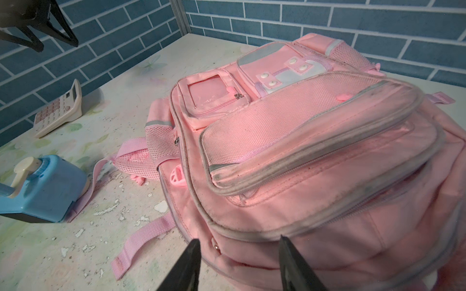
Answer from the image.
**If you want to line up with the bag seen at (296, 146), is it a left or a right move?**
right

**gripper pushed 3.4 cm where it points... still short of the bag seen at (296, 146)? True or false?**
True.

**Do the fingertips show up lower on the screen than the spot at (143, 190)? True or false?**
True.

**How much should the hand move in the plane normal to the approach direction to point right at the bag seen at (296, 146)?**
5.9 cm to the right, then 2.1 cm up.

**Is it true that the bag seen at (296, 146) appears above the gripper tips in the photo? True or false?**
True.

